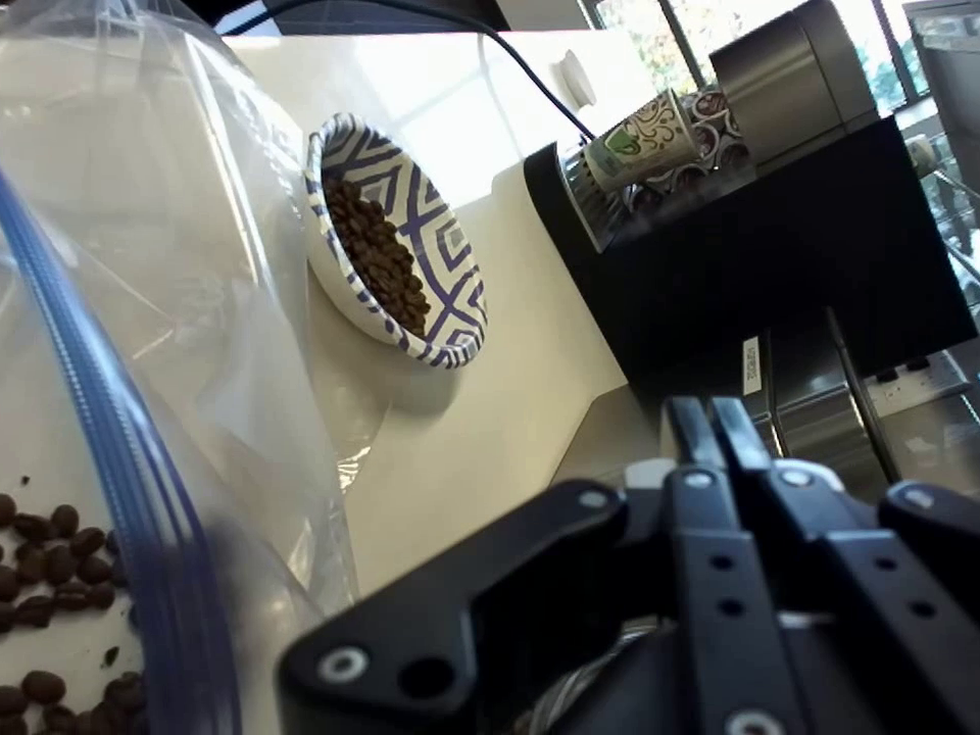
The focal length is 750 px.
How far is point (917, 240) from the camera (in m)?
0.683
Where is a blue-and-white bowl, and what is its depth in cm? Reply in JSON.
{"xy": [356, 154], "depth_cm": 42.7}
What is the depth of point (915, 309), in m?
0.708
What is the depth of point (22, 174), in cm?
24.5
